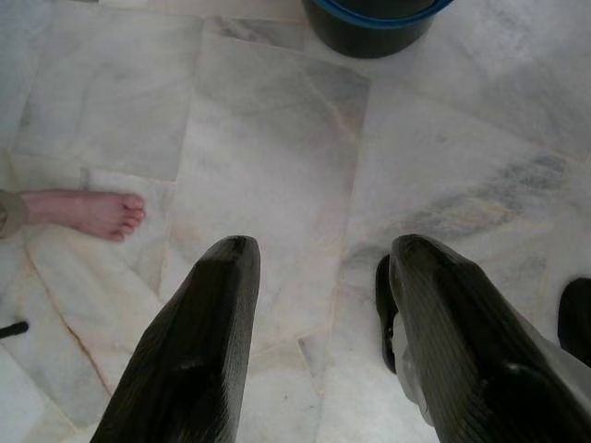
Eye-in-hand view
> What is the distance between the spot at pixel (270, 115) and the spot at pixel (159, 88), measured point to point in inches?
8.7 in
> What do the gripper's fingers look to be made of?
They look like ridged black rubber or plastic.
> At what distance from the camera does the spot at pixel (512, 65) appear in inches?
23.8 in
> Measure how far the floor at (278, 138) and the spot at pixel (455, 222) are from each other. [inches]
12.9 in
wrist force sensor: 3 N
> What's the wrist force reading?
3 N
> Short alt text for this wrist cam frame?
Gripper view with a bare foot
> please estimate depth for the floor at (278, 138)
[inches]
25.8 in
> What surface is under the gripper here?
pale veined tile floor
